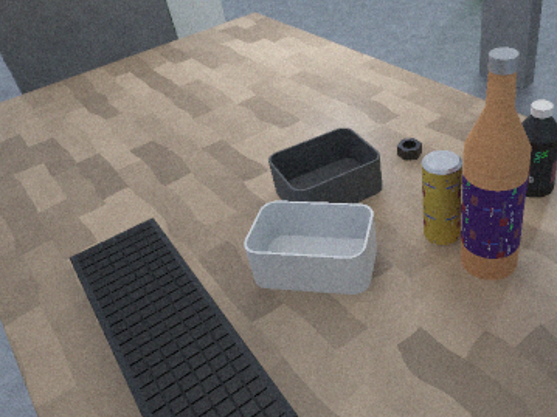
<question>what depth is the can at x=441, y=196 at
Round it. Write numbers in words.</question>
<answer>sixty-six centimetres</answer>
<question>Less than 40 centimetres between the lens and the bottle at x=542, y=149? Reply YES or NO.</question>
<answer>NO</answer>
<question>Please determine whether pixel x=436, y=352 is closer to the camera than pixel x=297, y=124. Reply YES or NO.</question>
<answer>YES</answer>
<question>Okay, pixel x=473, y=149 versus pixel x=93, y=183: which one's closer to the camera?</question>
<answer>pixel x=473, y=149</answer>
